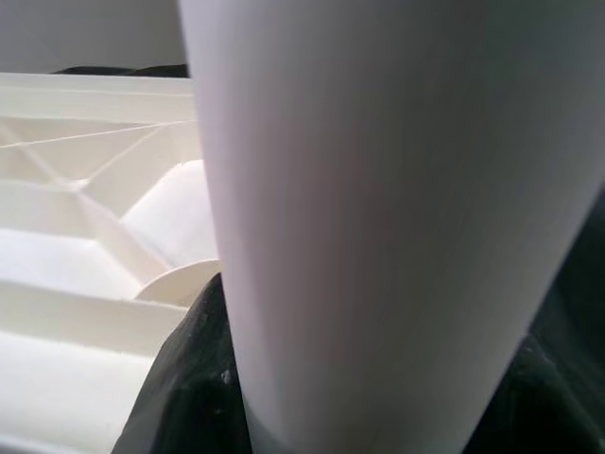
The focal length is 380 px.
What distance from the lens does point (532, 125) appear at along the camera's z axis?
0.141 ft

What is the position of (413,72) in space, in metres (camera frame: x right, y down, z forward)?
(0.012, -0.016, 0.041)

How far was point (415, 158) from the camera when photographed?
0.146ft

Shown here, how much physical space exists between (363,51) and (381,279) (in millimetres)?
29

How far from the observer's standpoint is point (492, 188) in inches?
1.82

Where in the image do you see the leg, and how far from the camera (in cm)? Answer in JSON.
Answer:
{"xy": [378, 208], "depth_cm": 4.8}

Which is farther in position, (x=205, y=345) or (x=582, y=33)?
(x=205, y=345)

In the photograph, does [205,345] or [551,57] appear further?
[205,345]

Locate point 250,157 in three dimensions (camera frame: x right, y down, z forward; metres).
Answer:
(-0.007, -0.009, 0.051)

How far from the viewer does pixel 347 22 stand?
40mm

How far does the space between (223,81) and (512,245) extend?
1.75 inches

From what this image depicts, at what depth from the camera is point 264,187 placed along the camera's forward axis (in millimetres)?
52

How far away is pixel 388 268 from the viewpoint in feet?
0.17

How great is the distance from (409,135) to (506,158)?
0.47 inches

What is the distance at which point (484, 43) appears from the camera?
39mm

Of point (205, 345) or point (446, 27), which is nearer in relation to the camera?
point (446, 27)

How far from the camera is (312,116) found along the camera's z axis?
4.5 centimetres
